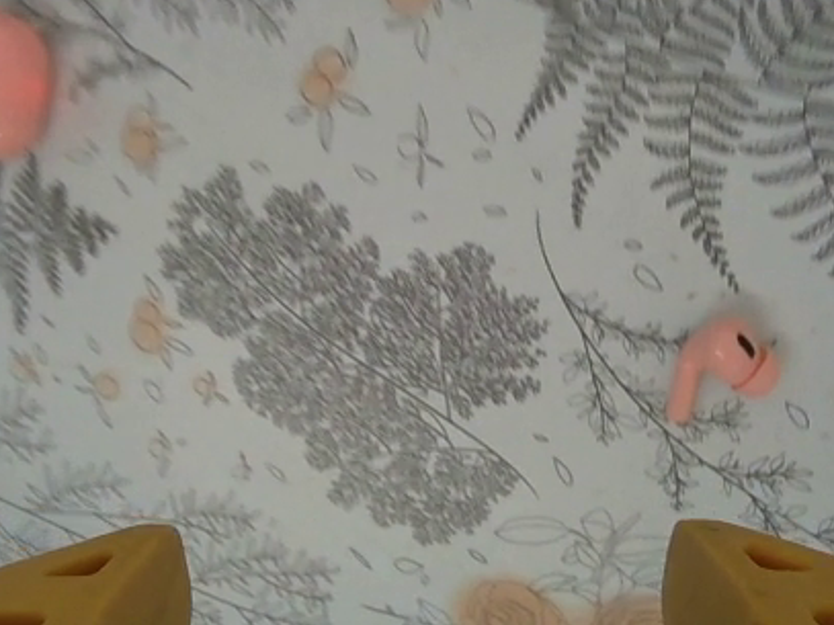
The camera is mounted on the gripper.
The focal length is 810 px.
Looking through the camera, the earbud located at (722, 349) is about 19.7 cm away.
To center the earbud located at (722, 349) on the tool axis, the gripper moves 7.3 cm to the right and 3.2 cm down.
